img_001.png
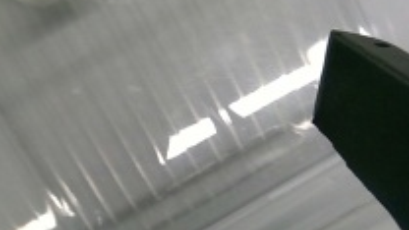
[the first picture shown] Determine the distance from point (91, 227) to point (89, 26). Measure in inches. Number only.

3.3

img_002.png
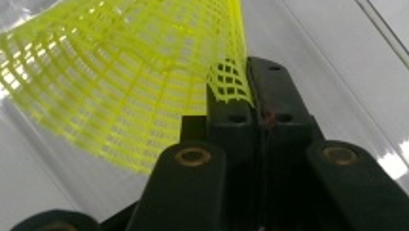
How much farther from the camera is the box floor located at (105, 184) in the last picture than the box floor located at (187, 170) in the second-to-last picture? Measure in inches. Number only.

1.2

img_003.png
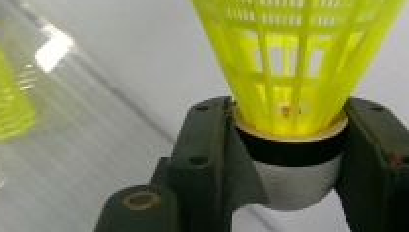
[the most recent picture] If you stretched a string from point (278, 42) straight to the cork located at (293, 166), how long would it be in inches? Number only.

1.1

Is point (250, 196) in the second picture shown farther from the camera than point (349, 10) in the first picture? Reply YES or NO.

NO

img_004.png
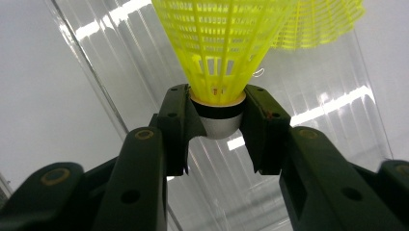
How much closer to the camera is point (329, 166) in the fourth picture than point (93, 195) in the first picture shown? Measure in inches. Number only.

4.6

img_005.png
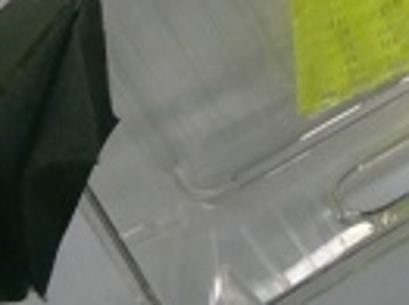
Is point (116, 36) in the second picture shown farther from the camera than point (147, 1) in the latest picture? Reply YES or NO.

NO

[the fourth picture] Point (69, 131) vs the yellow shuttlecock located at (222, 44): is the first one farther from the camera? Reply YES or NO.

YES

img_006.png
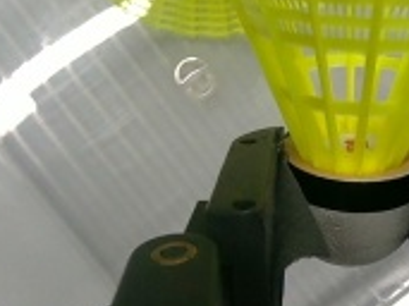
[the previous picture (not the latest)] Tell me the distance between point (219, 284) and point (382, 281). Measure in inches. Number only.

1.8

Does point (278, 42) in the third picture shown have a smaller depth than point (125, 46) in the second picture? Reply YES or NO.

YES

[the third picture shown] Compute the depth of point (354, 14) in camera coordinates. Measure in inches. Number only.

3.1

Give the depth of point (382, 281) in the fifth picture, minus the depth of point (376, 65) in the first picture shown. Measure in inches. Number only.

4.1

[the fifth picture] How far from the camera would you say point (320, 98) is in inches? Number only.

5.2

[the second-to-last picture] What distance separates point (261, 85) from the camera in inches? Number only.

7.2

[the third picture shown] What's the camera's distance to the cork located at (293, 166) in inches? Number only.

3.8

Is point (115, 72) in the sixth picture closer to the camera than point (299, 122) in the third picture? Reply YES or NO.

NO

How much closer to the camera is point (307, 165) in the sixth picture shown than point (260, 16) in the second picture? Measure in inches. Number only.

4.6

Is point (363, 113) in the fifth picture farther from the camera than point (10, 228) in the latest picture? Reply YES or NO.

NO

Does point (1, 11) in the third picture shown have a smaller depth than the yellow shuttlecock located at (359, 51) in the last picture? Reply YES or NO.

NO

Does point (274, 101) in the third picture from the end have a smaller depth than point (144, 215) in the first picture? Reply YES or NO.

YES

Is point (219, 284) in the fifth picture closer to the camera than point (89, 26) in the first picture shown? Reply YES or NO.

NO

